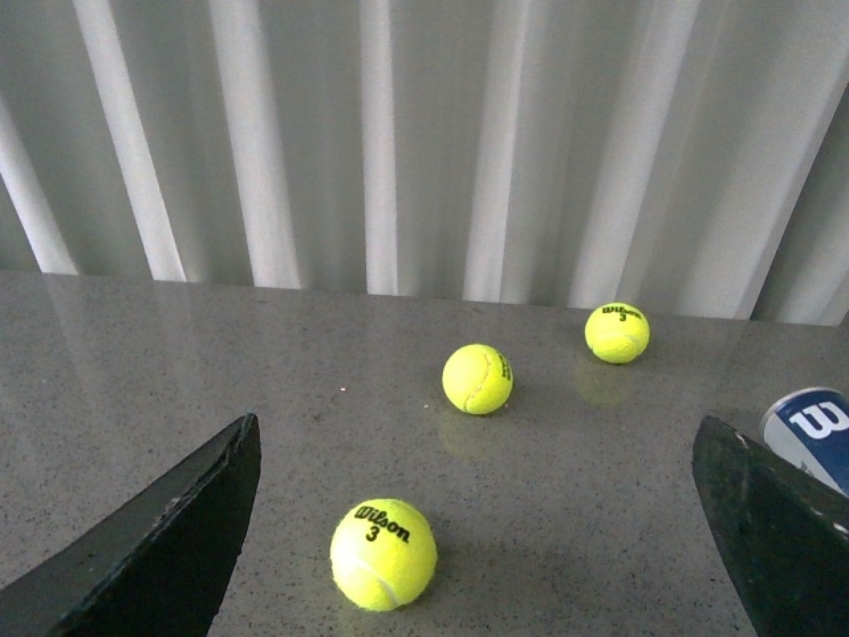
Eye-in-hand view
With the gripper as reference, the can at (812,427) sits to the right.
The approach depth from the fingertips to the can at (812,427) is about 21.1 cm.
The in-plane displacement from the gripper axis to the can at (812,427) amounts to 27.0 cm right and 18.2 cm down.
